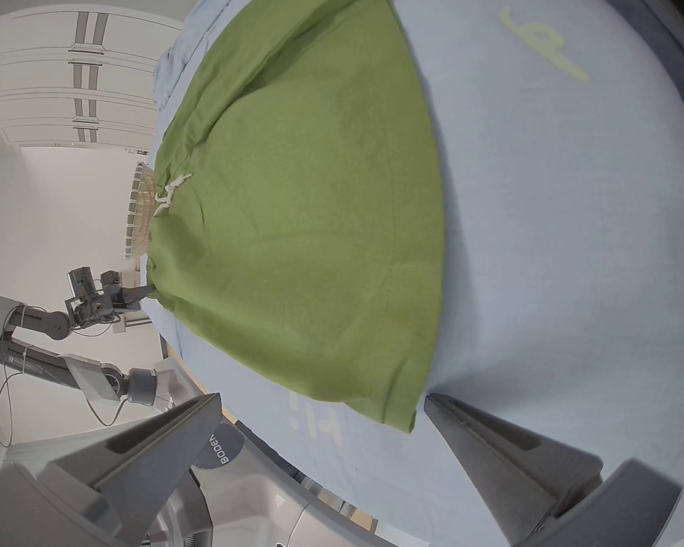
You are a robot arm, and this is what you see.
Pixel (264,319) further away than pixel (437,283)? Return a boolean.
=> true
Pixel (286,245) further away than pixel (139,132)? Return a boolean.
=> false
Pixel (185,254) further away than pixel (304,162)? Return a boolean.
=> true
